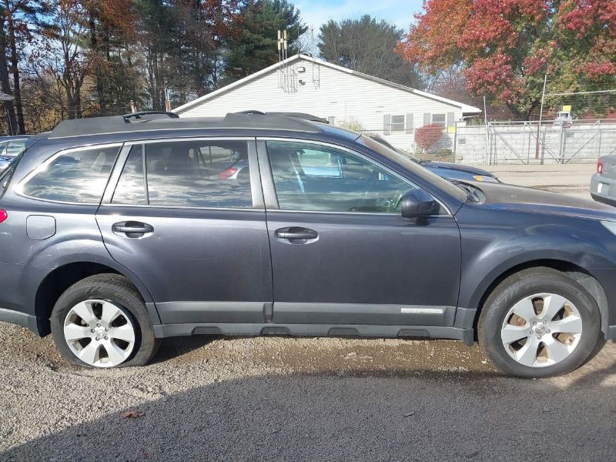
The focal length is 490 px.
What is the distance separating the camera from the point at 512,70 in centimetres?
2995

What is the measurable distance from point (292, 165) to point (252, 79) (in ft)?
82.3

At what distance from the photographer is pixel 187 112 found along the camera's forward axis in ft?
89.7

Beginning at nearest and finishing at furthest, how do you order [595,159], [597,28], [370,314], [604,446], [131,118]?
[604,446], [370,314], [131,118], [595,159], [597,28]

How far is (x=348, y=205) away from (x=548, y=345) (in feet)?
5.40

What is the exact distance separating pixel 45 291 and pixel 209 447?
1.76m

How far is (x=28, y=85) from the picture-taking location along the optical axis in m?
31.8

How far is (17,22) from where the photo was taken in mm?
29986

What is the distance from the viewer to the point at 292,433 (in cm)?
280

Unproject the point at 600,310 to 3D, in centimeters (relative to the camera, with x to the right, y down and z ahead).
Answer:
(198, 54, 330)

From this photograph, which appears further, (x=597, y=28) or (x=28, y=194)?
(x=597, y=28)

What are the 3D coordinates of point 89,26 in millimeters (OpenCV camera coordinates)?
(-14551, -13621, 32663)

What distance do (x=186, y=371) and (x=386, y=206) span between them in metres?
1.87

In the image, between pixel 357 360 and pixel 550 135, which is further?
pixel 550 135

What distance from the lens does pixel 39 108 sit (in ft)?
102

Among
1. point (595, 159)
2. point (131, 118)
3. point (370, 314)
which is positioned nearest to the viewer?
point (370, 314)

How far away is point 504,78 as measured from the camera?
29276 millimetres

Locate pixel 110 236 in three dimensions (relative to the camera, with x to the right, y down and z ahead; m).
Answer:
(-1.36, 0.04, 3.36)

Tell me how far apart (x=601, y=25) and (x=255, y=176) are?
31867mm

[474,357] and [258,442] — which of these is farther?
[474,357]

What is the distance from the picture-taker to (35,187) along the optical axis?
3.52 meters

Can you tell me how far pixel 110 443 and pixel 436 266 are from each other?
2.25 m

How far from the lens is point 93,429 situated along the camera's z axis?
114 inches
